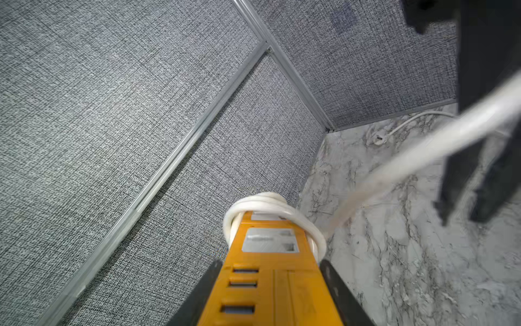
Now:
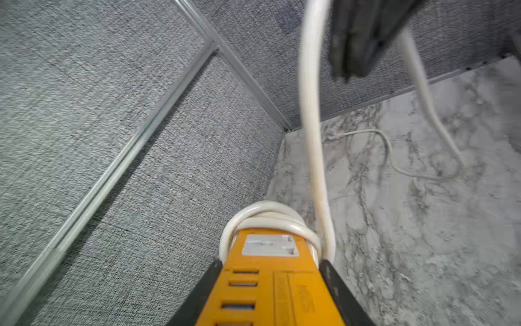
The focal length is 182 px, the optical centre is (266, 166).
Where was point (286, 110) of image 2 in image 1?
[330, 110]
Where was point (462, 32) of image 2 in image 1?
out of view
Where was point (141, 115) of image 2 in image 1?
[201, 108]
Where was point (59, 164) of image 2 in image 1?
[141, 143]
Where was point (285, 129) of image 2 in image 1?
[326, 129]
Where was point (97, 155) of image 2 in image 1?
[166, 139]
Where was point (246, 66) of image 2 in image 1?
[294, 65]
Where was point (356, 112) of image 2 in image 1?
[409, 117]
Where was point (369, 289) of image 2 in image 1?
[404, 302]
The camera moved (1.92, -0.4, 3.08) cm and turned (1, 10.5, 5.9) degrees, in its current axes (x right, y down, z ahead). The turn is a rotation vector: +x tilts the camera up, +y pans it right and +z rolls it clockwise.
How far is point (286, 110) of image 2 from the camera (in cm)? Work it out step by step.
In image 1: (330, 110)
Lens distortion: small
Without the rotation = (330, 110) rotated by (-1, -10.5, -5.9) degrees = (289, 111)
Disparity in x = 289 - 286 = 3 px, too small to triangulate
Depth ≈ 86.7 cm
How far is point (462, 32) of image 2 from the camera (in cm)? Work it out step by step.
In image 1: out of view, so can't triangulate
Depth ≈ 47.7 cm
